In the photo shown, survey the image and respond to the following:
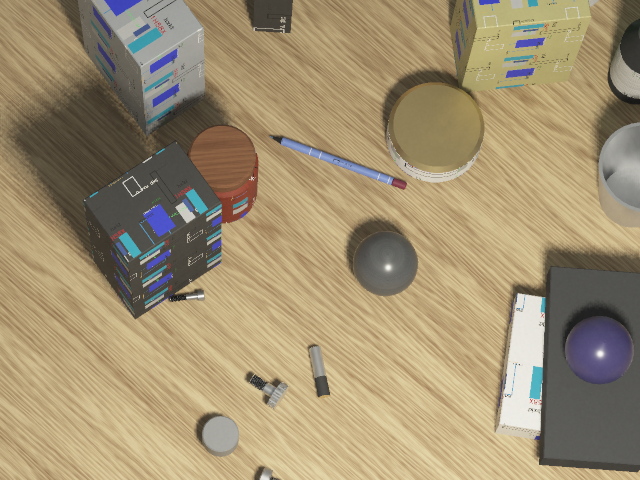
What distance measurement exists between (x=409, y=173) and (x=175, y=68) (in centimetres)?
23.8

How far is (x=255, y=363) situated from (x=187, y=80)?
0.825 ft

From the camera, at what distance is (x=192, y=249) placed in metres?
1.954

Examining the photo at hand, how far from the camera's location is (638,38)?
79.45 inches

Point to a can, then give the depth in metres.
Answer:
(435, 132), 2.056 metres

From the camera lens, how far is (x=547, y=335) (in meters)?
1.977

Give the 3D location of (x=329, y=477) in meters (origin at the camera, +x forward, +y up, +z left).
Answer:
(1.994, -0.202, -0.008)

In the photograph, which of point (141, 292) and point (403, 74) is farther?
point (403, 74)

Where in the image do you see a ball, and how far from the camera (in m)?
[599,350], 1.912 m

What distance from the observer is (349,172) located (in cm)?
207.8

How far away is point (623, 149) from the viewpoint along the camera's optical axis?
6.726ft

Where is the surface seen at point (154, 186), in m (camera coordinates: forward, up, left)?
(1.890, 0.043, 0.134)

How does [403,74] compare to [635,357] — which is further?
[403,74]

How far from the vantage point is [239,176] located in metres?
1.971

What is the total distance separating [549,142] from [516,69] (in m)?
0.076

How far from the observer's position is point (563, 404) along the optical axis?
1.954m

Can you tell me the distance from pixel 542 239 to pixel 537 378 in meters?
0.141

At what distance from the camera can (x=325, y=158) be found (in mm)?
2075
